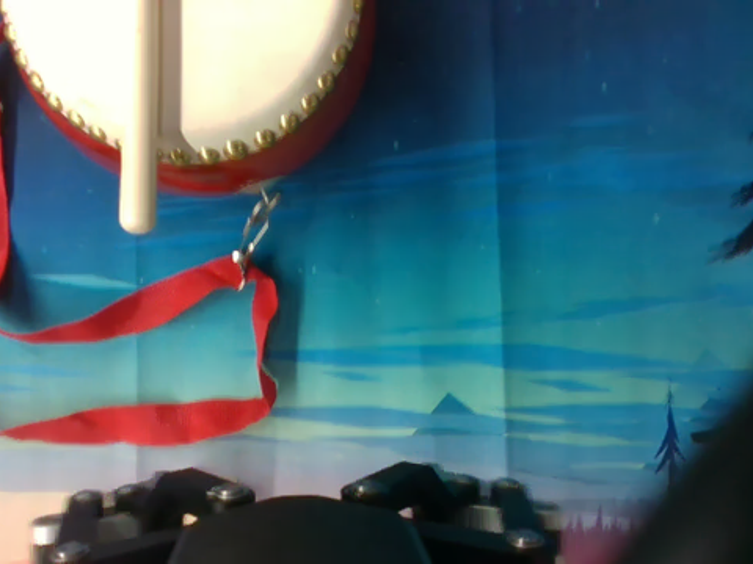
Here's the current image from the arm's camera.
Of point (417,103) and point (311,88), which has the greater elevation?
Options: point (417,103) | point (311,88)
point (311,88)
